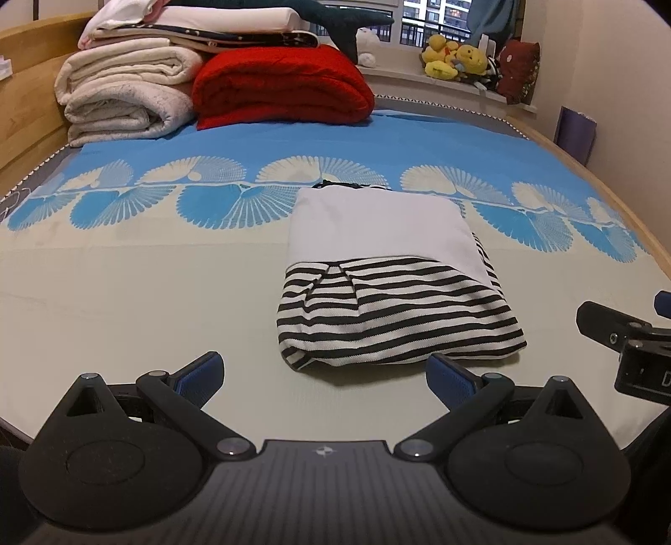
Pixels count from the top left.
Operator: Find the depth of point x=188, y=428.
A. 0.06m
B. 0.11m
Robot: A.
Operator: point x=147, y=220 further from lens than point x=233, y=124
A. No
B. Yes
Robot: A.
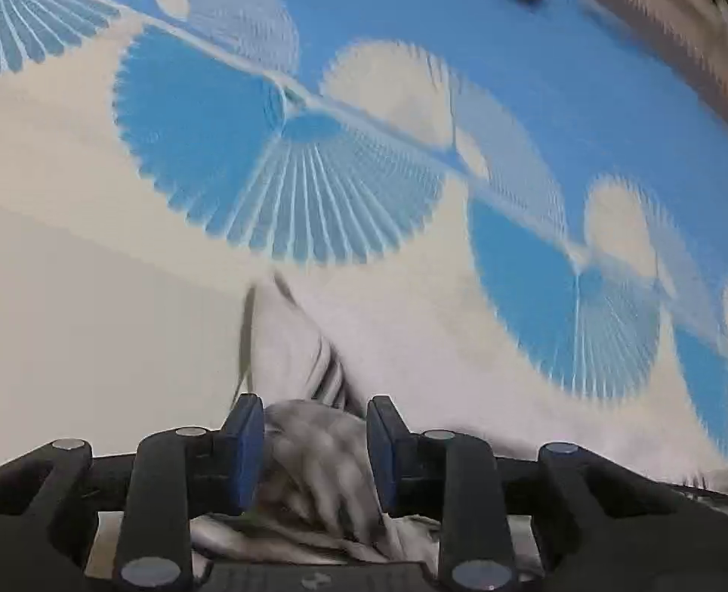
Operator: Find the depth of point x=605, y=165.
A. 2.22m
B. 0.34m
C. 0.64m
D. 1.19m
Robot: C.
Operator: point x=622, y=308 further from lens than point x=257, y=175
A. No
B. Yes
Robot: B.
